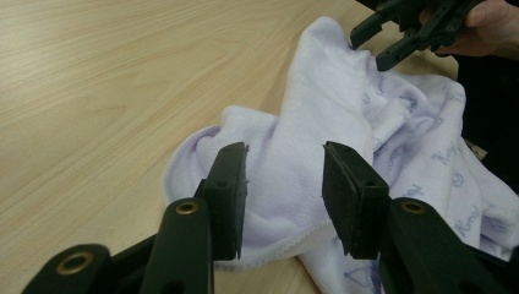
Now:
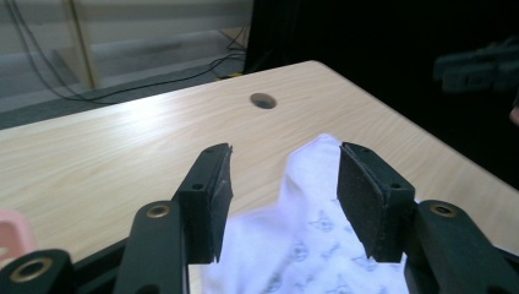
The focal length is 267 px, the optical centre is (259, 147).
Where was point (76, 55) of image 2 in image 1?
out of view
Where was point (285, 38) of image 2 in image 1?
out of view
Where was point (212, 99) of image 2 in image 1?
out of view
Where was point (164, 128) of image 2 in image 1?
out of view
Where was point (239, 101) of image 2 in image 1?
out of view
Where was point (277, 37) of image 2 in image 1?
out of view
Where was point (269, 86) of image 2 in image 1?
out of view
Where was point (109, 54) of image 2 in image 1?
out of view
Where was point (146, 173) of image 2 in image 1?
out of view
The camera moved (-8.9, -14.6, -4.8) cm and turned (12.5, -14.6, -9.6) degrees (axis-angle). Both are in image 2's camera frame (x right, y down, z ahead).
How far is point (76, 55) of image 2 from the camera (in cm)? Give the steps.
In image 1: out of view, so can't triangulate
Depth ≈ 121.4 cm
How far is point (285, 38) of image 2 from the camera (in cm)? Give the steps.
In image 1: out of view, so can't triangulate
Depth ≈ 135.4 cm
